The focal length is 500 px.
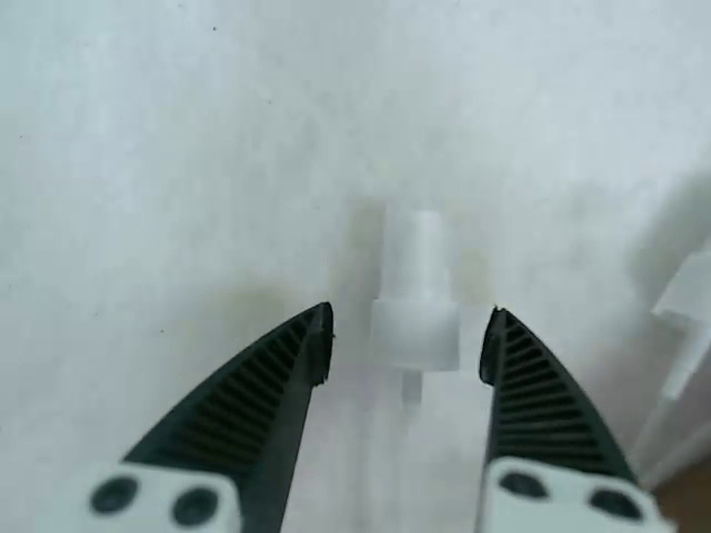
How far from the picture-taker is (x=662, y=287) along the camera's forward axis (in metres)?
0.14

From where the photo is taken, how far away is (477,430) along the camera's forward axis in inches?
5.62

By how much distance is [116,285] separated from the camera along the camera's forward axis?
0.15 meters

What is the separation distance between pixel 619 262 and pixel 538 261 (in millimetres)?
23

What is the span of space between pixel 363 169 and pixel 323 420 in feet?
0.25

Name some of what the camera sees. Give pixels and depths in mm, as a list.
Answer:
- counter [168,133]: 154 mm

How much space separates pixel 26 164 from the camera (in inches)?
6.18

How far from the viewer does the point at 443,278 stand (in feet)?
0.46

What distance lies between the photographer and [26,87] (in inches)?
6.24

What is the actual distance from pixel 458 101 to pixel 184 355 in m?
0.11

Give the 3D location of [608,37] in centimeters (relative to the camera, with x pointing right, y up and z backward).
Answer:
(7.1, 6.8, -14.8)

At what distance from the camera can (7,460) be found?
0.15 meters

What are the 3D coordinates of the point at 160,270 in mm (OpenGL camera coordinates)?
(-62, -1, -152)

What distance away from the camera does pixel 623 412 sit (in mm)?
141

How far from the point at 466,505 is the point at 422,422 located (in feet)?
0.08
